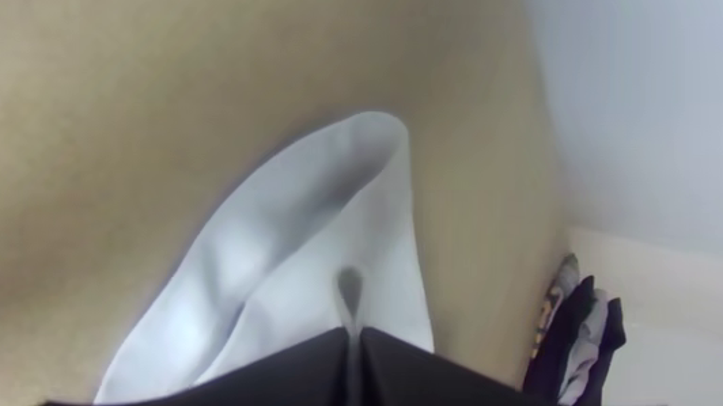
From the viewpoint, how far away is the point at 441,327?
0.290 m

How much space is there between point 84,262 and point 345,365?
0.063 meters

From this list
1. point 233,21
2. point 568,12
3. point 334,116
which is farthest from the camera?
point 568,12

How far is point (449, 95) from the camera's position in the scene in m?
0.235

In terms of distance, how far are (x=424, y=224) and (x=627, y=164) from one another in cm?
71.2

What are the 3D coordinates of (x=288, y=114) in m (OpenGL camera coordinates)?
(-0.022, 0.027, -0.141)

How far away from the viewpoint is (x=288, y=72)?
0.138 meters

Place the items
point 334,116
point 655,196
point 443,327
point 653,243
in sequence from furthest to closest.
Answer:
point 653,243
point 655,196
point 443,327
point 334,116

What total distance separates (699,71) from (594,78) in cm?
16.1

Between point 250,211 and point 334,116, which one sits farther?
point 334,116

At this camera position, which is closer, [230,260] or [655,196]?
[230,260]

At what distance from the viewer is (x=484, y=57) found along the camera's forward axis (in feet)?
0.888

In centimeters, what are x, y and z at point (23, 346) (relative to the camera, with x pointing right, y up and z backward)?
(-7.5, -3.1, -8.0)

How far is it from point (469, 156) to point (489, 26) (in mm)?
85

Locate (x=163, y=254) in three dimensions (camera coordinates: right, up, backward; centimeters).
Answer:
(-5.0, -1.3, -11.2)

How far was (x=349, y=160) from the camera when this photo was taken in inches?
5.97

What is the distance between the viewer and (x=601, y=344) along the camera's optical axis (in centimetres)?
62.2

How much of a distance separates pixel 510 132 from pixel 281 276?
25.9cm

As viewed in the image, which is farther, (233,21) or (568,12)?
(568,12)

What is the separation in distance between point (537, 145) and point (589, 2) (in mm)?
221

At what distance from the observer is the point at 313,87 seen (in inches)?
5.84

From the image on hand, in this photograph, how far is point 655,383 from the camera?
5.299 ft

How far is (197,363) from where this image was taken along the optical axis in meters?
0.116
